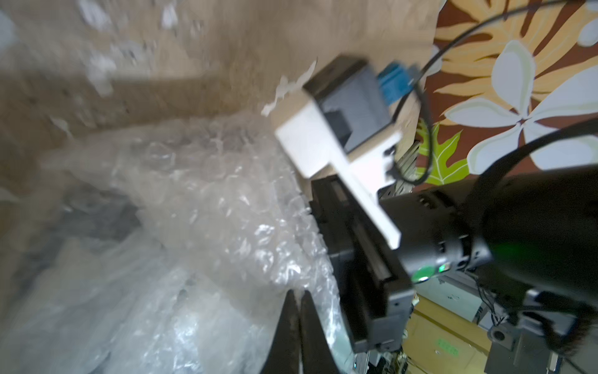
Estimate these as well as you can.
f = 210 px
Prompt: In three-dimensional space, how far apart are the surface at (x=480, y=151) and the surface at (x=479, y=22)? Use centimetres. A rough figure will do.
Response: The straight-line distance between the surface at (x=480, y=151) and the surface at (x=479, y=22) is 27 cm.

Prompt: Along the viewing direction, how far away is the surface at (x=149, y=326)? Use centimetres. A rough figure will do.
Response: Seen from the camera, the surface at (x=149, y=326) lies at a depth of 10 cm.

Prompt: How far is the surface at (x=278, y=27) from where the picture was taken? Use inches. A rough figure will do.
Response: The camera sees the surface at (x=278, y=27) at a depth of 6 in.

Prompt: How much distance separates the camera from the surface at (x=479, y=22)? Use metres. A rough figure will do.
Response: The estimated depth of the surface at (x=479, y=22) from the camera is 0.43 m.

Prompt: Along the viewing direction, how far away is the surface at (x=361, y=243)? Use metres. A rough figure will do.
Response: Along the camera's viewing axis, the surface at (x=361, y=243) is 0.11 m out.

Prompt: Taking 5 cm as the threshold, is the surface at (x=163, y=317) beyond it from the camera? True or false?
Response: true

